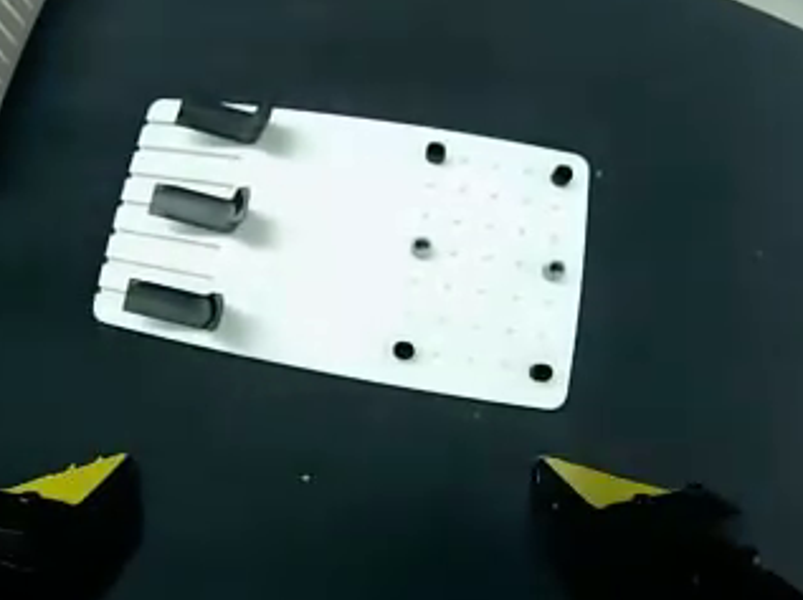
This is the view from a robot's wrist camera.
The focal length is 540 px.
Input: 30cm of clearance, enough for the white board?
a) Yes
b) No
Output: a)
